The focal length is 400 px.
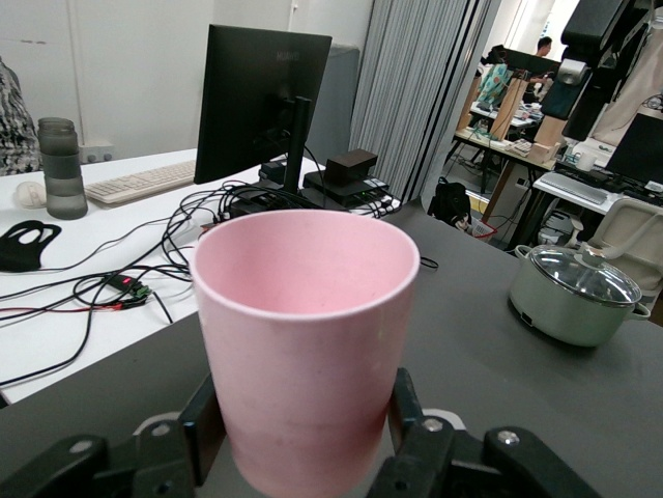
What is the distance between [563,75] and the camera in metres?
0.42

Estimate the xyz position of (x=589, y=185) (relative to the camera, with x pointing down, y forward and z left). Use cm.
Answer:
(-38.0, 221.8, -142.2)

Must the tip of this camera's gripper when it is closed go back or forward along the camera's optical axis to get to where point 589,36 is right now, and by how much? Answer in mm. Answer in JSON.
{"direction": "forward", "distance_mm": 220}

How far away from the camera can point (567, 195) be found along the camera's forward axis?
79.67 inches

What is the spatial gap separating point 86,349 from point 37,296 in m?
0.17

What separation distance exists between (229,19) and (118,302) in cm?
215.2

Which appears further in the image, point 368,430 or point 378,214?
point 378,214

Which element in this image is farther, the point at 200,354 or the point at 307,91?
the point at 307,91

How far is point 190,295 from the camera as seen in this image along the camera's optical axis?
784 mm

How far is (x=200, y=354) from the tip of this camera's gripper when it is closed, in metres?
0.55

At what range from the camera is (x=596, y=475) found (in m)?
0.63

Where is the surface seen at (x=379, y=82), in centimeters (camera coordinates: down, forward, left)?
(-104.9, 245.8, -27.5)

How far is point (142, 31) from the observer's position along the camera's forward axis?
6.836 feet

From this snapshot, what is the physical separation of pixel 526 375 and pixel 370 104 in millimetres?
2124

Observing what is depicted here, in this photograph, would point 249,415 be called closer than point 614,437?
Yes

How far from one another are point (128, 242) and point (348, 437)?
2.956ft

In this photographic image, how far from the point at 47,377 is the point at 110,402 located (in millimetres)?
107

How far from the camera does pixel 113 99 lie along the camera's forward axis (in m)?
2.12

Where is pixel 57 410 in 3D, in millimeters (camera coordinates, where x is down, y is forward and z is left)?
(209, 530, 370)

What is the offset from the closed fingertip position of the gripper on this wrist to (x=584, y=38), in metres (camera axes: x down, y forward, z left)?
(-0.272, 0.225, -0.255)

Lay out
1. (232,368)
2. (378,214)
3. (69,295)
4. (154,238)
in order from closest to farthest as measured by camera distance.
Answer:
(232,368) < (69,295) < (154,238) < (378,214)

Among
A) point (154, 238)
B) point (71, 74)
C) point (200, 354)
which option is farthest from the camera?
point (71, 74)

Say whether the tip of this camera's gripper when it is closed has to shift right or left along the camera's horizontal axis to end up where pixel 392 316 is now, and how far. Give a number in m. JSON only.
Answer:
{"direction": "right", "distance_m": 0.025}

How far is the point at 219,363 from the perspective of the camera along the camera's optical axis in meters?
0.11

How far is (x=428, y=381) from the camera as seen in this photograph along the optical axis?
71.7 centimetres

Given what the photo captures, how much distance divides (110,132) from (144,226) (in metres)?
1.57

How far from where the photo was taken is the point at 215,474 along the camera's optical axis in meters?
0.51
